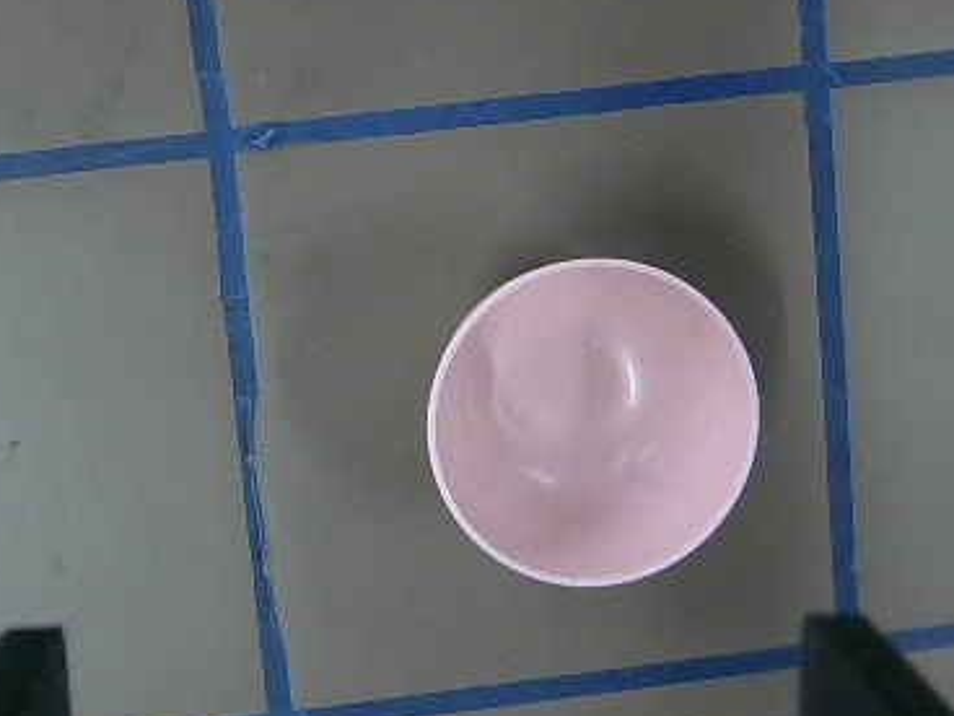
Is the bowl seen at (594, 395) less than 0.5 metres from where the fingers end? Return a boolean. -> True
